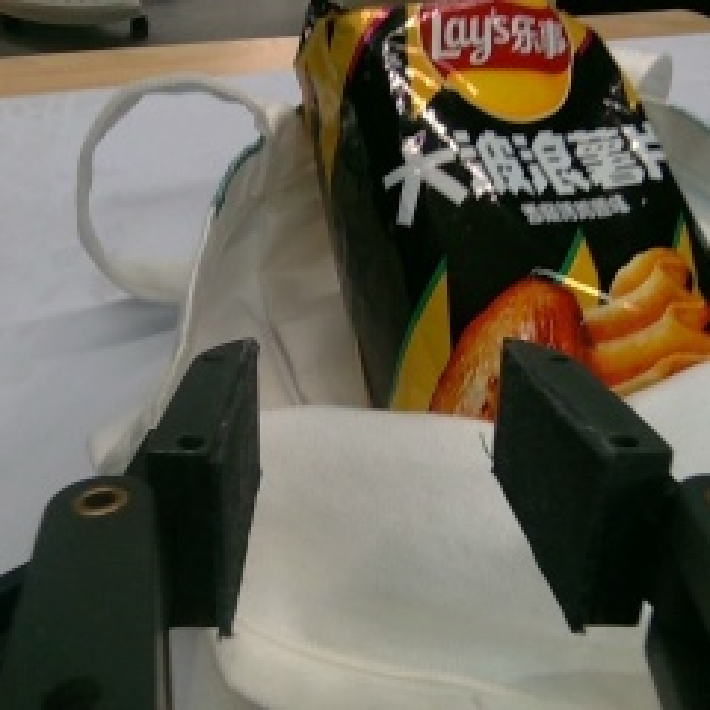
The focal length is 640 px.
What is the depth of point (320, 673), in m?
0.148
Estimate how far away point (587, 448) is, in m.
0.073
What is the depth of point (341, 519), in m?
0.155
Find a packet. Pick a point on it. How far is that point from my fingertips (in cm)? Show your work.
Where the fingertips would meet: at (369, 397), depth ≈ 11.4 cm
Packet: at (516, 232), depth ≈ 18.4 cm
Forward = object depth - fingertip depth = 18.4 - 11.4 = 7.0 cm
Right of the fingertips ≈ 4.8 cm
Down from the fingertips ≈ -4.3 cm
Total distance = √(forward² + right² + down²) = √(7.0² + 4.8² + (-4.3)²) = 9.5 cm
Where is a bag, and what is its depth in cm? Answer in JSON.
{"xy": [397, 613], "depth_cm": 15.2}
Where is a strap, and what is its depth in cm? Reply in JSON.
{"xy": [137, 273], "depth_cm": 26.7}
